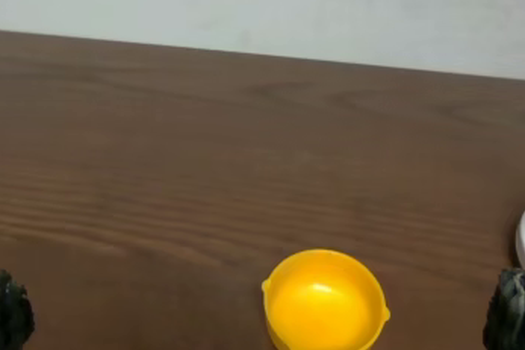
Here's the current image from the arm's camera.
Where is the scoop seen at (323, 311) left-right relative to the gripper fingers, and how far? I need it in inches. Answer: right 1.4 in
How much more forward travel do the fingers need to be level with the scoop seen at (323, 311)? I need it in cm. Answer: roughly 14.0 cm
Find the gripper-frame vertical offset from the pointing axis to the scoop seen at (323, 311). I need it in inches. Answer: down 5.8 in
